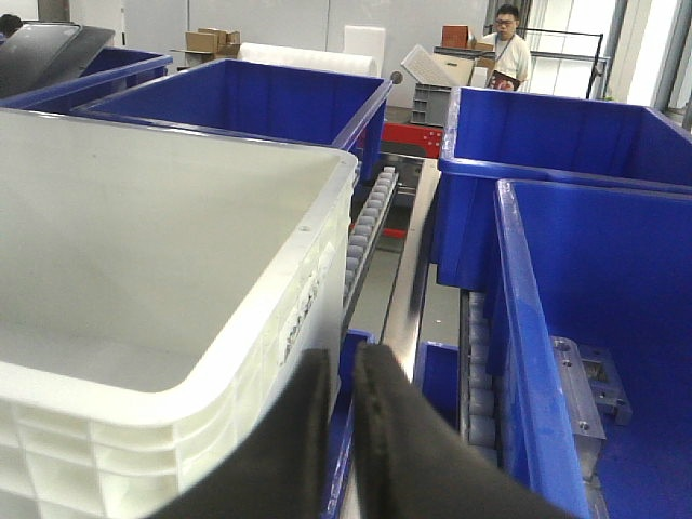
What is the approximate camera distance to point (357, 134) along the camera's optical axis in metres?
0.730

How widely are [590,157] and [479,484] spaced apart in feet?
3.528

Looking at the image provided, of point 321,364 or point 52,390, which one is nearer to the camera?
point 321,364

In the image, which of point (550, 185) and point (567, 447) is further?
point (550, 185)

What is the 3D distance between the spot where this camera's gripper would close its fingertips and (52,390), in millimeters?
118

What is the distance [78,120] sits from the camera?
0.444 meters

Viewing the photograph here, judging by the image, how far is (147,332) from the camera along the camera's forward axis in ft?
1.710

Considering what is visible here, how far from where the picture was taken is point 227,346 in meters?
0.209

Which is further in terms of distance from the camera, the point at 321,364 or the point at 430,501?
the point at 321,364

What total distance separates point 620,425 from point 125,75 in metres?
0.922

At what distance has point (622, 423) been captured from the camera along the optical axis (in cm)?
50.3

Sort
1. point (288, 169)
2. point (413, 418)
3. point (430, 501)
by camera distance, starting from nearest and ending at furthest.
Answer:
point (430, 501) < point (413, 418) < point (288, 169)

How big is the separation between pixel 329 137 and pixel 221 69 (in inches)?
9.73

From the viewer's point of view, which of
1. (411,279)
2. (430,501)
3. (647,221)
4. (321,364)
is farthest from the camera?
(411,279)

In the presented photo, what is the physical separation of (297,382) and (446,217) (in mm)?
603

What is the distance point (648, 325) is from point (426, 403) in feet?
2.061

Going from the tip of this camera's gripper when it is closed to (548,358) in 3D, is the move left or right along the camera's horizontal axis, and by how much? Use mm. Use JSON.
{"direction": "right", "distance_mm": 97}

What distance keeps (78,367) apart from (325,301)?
27.5 centimetres

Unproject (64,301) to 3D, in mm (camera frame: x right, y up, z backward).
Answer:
(-274, -57, -524)

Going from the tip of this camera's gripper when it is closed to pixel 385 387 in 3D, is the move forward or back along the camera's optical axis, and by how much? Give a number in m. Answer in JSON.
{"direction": "back", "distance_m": 0.025}

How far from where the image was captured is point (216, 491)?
6.7 cm

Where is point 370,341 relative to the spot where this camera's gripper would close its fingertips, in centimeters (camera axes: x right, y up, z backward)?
(5.6, -18.9, -106.1)

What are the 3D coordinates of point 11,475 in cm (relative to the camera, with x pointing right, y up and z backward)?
(-12.5, -8.7, -20.0)

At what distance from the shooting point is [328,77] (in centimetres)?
99.8

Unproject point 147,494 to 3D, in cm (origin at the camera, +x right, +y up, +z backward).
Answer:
(-7.2, -9.2, -19.5)

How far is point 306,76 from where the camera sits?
100.6 centimetres

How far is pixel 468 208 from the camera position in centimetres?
66.1
